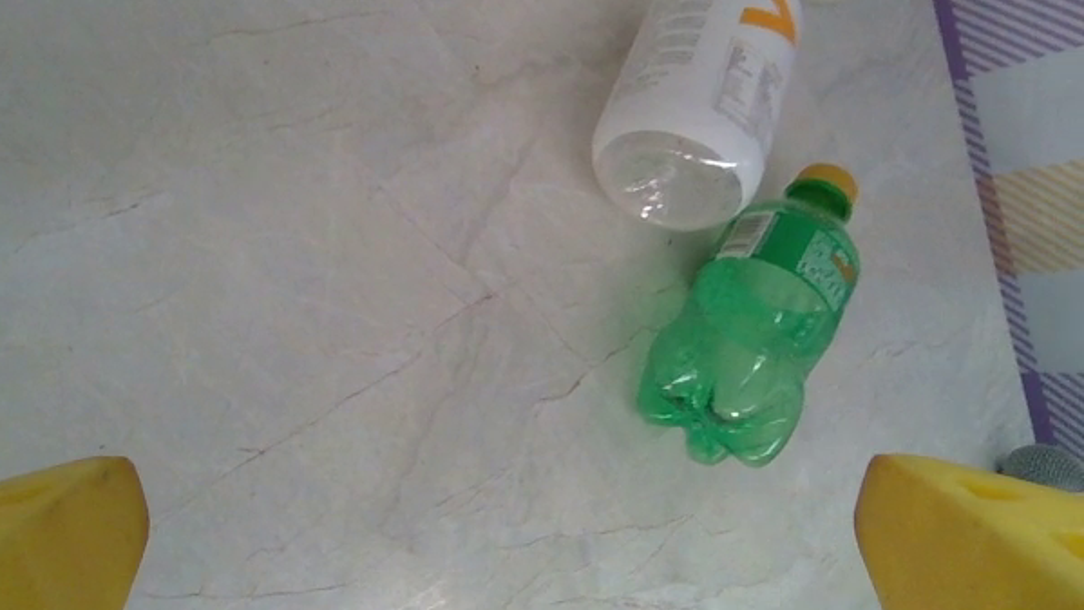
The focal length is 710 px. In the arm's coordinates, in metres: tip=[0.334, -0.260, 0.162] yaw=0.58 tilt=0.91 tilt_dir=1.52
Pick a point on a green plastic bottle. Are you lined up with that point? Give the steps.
Green plastic bottle: pixel (728, 368)
Going straight down, the gripper lands at: (203, 445)
Gap right in the picture ≈ 0.171 m
Gap up in the picture ≈ 0.022 m
Picture right, in the arm's axes = (cos(yaw), sin(yaw)) = (cos(0.58), sin(0.58)) = (0.836, 0.548)
Picture up, in the arm's axes = (-sin(yaw), cos(yaw)) = (-0.548, 0.836)
Move = gap right × picture right + gap up × picture up = 0.171 × (0.836, 0.548) + 0.022 × (-0.548, 0.836) = (0.131, 0.112) m
Target = tip + move = (0.334, -0.260) + (0.131, 0.112) = (0.465, -0.148) m
Distance to move = √(0.131² + 0.112²) = 0.172 m
Lined up (within 0.02 m)? 0.172 ≥ 0.02, so no
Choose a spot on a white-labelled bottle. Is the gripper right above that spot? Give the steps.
White-labelled bottle: pixel (683, 134)
Going straight down, the gripper lands at: (203, 445)
Gap right in the picture ≈ 0.136 m
Gap up in the picture ≈ 0.101 m
Picture right, in the arm's axes = (cos(yaw), sin(yaw)) = (cos(0.58), sin(0.58)) = (0.836, 0.548)
Picture up, in the arm's axes = (-sin(yaw), cos(yaw)) = (-0.548, 0.836)
Move = gap right × picture right + gap up × picture up = 0.136 × (0.836, 0.548) + 0.101 × (-0.548, 0.836) = (0.058, 0.159) m
Target = tip + move = (0.334, -0.260) + (0.058, 0.159) = (0.392, -0.101) m
Distance to move = √(0.058² + 0.159²) = 0.169 m
Lined up (within 0.02 m)? 0.169 ≥ 0.02, so no
